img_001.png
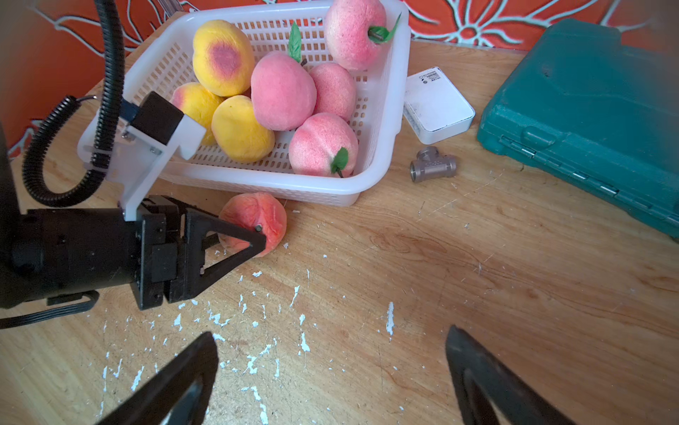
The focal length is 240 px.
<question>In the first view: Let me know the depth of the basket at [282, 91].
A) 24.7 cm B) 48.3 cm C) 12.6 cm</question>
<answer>A</answer>
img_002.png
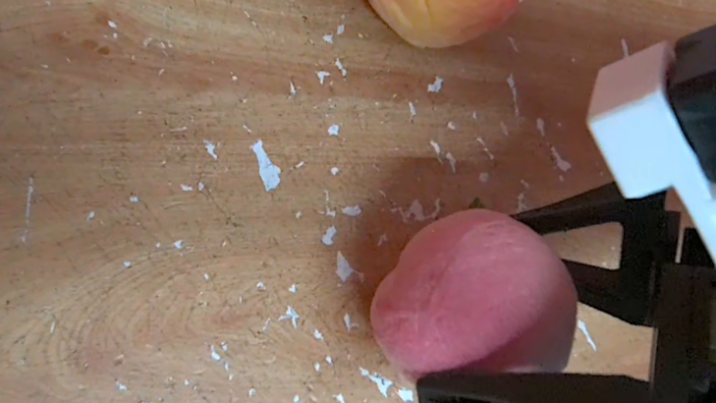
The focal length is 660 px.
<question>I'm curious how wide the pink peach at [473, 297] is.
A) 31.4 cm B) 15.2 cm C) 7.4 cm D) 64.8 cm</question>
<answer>C</answer>
